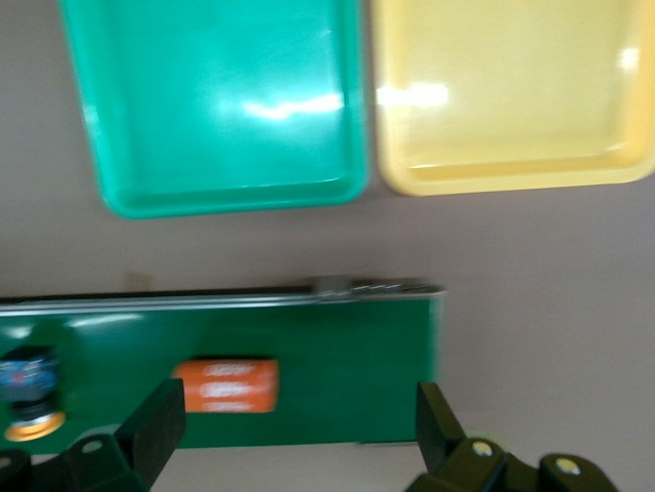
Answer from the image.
Looking at the point at column 238, row 150 and the point at column 316, row 464, the one further back is the point at column 316, row 464.
The additional distance from the camera to the point at column 232, row 100, beyond the point at column 500, row 455, is 273 mm.
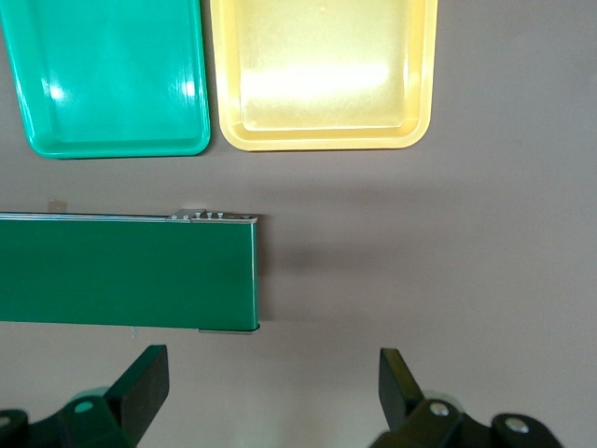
Looking at the point at column 558, row 407 and the point at column 141, row 149, the one further back is the point at column 558, row 407.
The additional distance from the camera to the point at column 201, row 421, beyond the point at column 185, row 199, is 95 mm.
